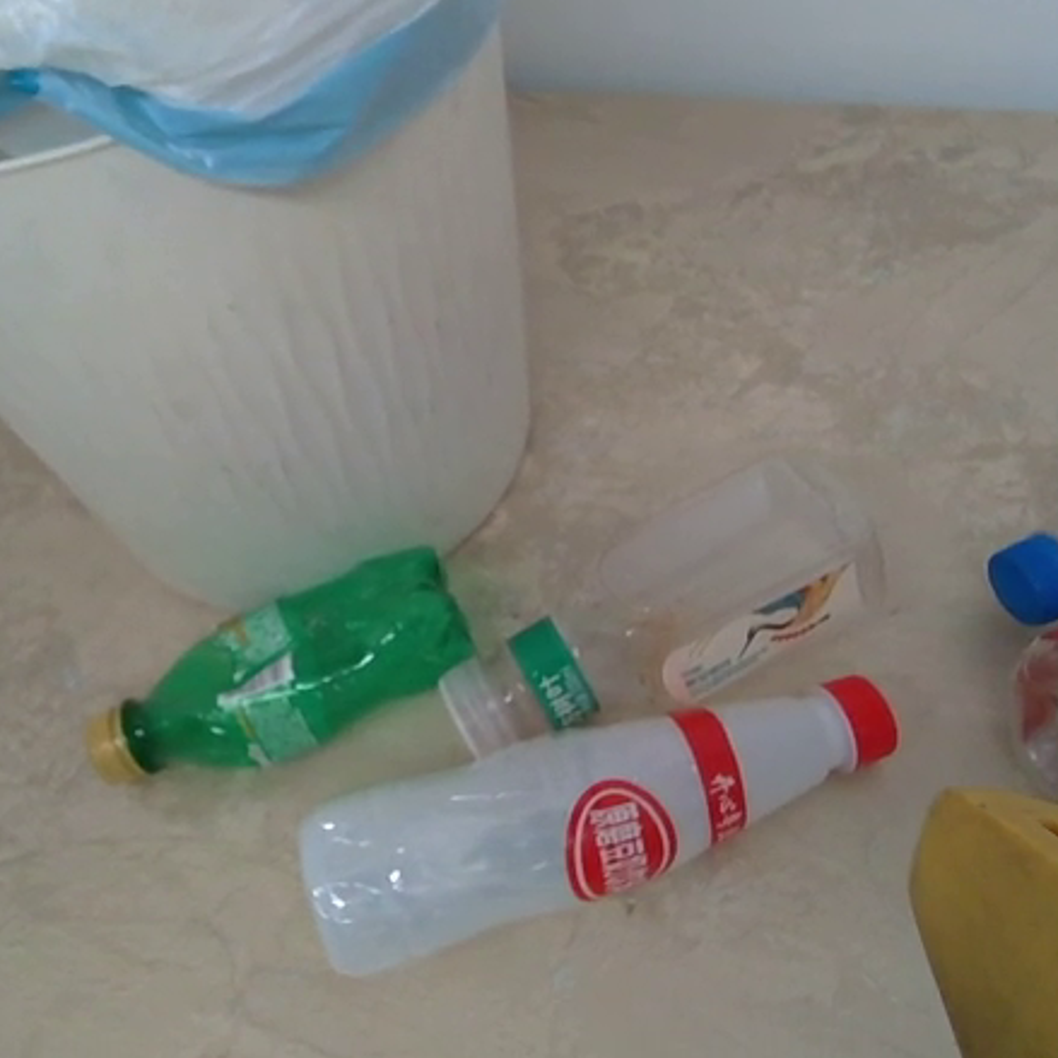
The maximum extent of the labelled bottle located at column 569, row 820 is roughly 20.3 centimetres.
distance from the red oval label located at column 622, row 844 to the white cap located at column 478, row 714 is roughly 7.0 centimetres
The breadth of the labelled bottle located at column 569, row 820 is about 5.1 centimetres.
A gripper closing on the red oval label located at column 622, row 844 needs an opening of about 3.5 centimetres.
The camera sees the white cap located at column 478, row 714 at a depth of 34.3 centimetres.
Along the camera's viewing axis, the red oval label located at column 622, row 844 is 29.7 centimetres out.
